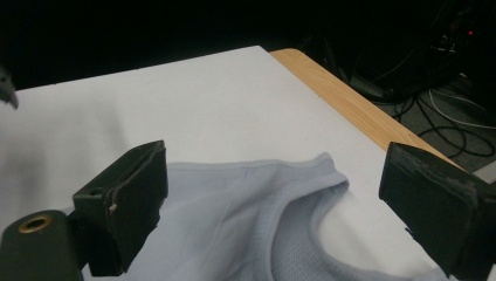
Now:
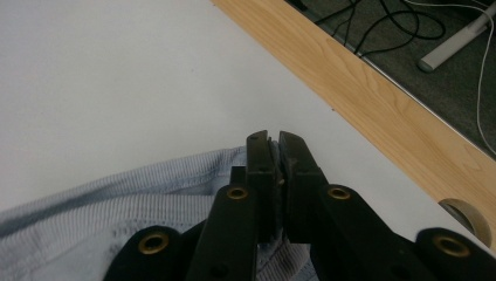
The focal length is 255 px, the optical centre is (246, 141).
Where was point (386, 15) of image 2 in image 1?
[431, 128]
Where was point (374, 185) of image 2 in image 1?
hidden
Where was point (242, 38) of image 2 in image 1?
[343, 122]
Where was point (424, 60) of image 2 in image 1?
[476, 174]
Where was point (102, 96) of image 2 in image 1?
[238, 146]
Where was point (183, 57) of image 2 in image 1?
[298, 129]
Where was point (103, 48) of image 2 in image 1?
[238, 114]
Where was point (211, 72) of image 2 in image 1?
[321, 143]
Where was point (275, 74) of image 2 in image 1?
[373, 152]
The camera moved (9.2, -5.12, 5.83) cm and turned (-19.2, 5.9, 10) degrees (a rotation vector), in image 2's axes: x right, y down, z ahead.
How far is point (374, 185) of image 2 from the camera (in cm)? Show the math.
Same point in image 1: hidden, so can't triangulate
Depth ≈ 22.1 cm
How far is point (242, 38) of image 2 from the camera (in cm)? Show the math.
Same point in image 1: (343, 122)
Lens distortion: small
Without the rotation = (343, 122) rotated by (19.2, -5.9, -10) degrees = (309, 17)
Shift in x = 309 - 242 = 67 px
Pixels from centre = 309 - 246 = 63 px
Depth = (focal length × move right - pixels from centre × move ahead) / shift = (255 × 9.2 - 63 × 5.83) / 67 = (2346 - 367.29) / 67 = 1978.71 / 67 = 29.5 cm
